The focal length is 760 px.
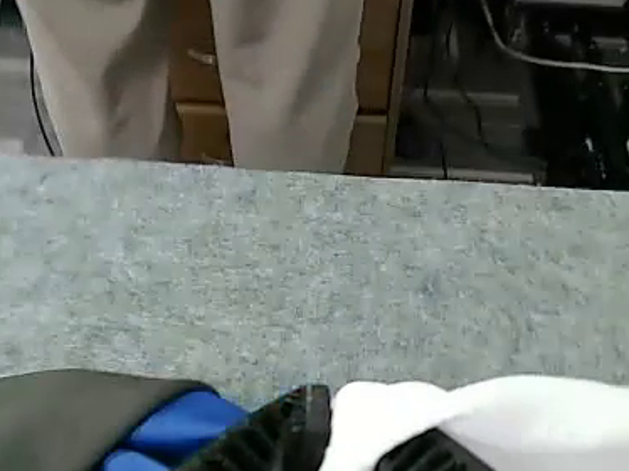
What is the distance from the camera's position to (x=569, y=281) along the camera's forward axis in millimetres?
350

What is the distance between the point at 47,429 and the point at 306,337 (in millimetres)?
125

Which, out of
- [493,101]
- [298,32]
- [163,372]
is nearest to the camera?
[163,372]

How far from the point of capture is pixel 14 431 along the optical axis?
242 mm

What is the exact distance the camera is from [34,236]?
1.255 ft

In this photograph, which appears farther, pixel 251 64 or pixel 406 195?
pixel 251 64

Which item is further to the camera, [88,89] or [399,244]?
[88,89]

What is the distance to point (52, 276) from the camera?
0.367 meters

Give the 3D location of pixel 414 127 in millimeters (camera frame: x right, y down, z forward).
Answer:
(151, -163, 1153)

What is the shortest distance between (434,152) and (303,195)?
2.487ft

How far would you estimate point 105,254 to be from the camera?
0.373 m

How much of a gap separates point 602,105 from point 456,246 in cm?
86.3

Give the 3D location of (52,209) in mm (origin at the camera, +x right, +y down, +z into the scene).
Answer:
(-129, -12, 391)

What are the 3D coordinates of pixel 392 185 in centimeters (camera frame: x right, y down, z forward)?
(4.0, -2.5, 39.3)

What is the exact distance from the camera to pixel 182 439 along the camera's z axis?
24.4cm

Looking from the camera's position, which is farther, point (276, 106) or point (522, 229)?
point (276, 106)

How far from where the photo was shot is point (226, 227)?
1.248 ft

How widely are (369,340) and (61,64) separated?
427 millimetres

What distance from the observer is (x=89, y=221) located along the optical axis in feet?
1.270

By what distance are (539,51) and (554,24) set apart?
7.4 centimetres

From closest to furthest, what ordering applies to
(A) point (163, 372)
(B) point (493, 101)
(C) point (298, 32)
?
(A) point (163, 372) → (C) point (298, 32) → (B) point (493, 101)

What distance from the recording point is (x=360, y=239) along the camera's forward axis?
37.2 centimetres

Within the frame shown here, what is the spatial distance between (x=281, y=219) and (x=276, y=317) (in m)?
0.057
